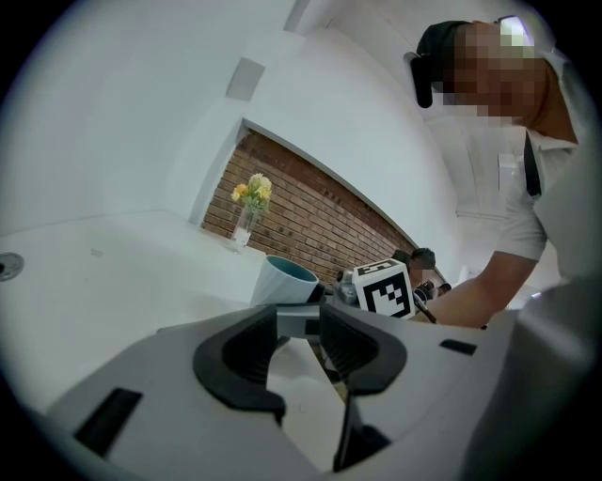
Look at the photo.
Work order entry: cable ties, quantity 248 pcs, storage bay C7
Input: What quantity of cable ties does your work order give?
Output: 248 pcs
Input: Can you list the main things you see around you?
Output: Cup, vase of flowers, marker cube, people, gripper jaws
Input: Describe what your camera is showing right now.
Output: Your gripper is over a white surface near a light blue cup, with a vase of flowers, a brick wall section and a person in a cap and white shirt nearby.
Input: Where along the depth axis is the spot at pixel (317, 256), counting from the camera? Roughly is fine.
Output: 113 cm
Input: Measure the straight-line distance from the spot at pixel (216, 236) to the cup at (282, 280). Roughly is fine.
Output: 62 cm
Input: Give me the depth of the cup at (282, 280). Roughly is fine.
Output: 16 cm
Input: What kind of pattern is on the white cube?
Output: Black and white square marker
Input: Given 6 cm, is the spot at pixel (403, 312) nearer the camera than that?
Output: nope
